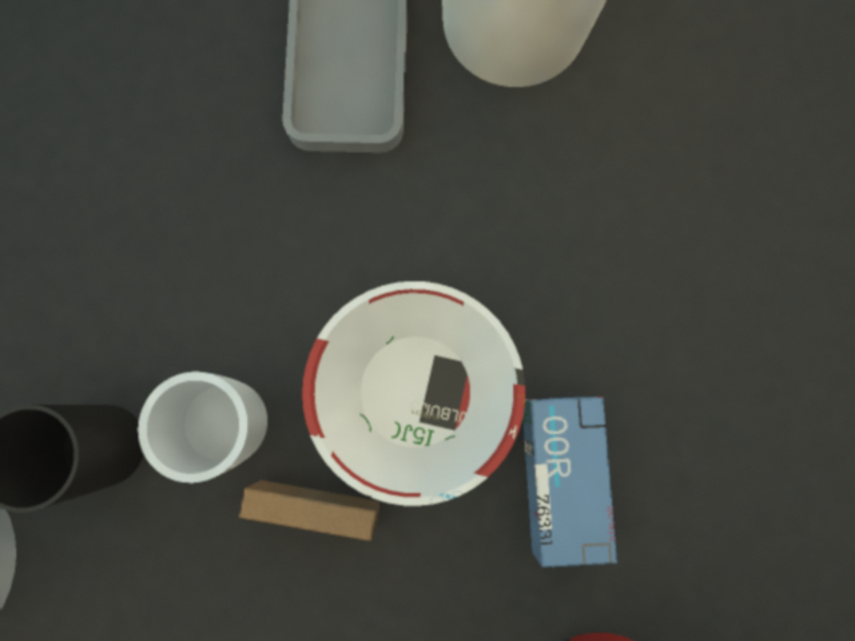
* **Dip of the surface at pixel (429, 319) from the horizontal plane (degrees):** 63
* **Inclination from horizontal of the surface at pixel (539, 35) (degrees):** 88
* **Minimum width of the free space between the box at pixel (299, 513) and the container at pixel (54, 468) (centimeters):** 6
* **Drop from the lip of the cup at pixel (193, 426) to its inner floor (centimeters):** 3
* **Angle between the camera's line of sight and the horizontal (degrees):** 83
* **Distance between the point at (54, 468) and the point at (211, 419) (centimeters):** 7
